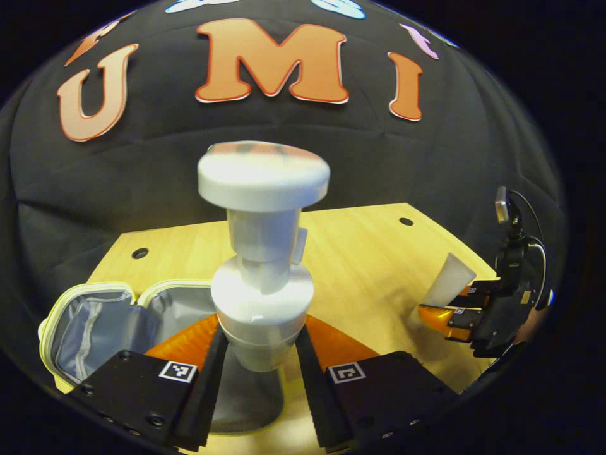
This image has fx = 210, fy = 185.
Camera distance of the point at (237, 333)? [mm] 87mm
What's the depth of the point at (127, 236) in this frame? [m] 0.518m
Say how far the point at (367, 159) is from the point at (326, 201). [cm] 22.4cm
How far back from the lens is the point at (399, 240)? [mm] 580mm
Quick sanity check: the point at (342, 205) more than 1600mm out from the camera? No
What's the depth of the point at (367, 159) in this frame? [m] 0.641m
